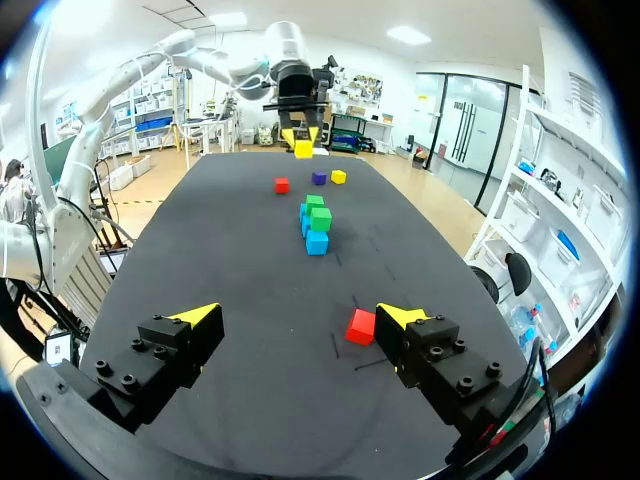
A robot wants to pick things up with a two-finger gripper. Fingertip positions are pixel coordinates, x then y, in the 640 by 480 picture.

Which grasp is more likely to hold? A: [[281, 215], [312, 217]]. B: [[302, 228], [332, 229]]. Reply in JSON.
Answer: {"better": "B", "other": "misses"}

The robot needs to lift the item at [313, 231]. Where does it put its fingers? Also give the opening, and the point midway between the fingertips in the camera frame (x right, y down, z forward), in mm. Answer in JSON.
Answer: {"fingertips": [[301, 231], [334, 232]], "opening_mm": 56, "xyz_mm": [21, -2, 353]}

